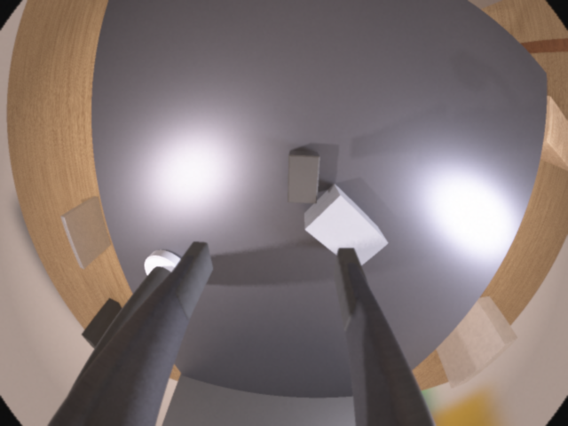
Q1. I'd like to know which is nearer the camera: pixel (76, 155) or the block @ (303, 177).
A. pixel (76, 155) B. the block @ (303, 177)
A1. B

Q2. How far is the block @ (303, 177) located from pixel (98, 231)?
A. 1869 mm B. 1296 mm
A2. A

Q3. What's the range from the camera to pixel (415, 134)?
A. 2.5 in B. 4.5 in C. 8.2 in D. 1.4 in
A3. C

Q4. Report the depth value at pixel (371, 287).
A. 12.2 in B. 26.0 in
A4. A

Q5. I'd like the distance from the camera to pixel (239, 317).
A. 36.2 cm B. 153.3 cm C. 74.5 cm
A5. A

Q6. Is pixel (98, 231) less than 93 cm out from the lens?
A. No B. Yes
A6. A

